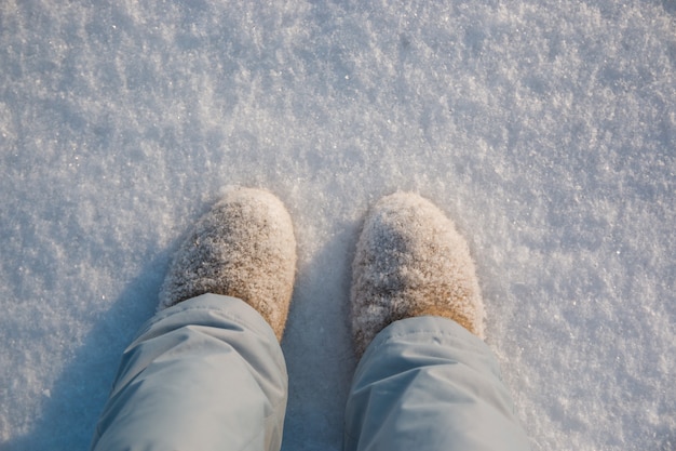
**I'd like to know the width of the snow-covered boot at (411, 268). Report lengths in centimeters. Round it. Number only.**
11

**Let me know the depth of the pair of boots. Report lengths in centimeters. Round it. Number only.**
63

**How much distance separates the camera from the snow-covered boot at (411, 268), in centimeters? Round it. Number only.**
63

